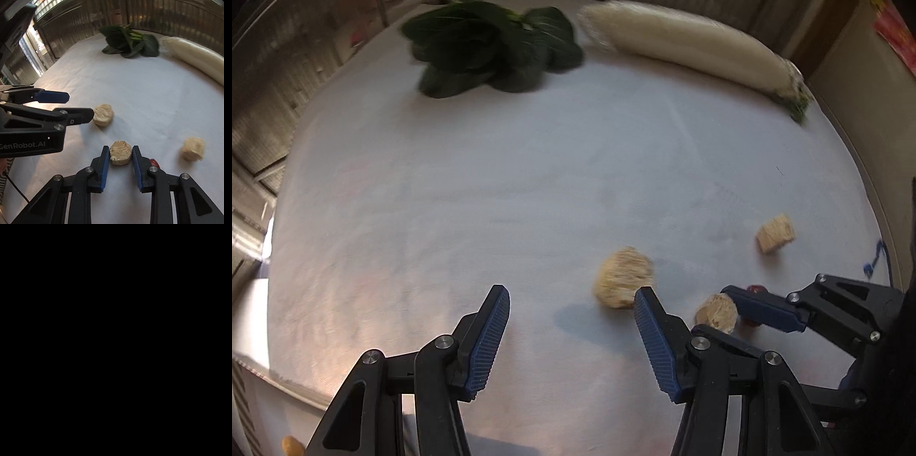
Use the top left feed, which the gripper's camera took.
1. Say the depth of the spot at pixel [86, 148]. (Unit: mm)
134 millimeters
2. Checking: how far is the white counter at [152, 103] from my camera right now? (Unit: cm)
15.3 centimeters
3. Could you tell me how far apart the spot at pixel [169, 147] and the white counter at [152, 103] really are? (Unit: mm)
70 millimeters
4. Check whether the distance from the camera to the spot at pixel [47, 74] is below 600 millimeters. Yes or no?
Yes
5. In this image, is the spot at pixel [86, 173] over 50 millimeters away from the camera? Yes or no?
Yes
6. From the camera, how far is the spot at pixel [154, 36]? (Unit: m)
0.217 meters
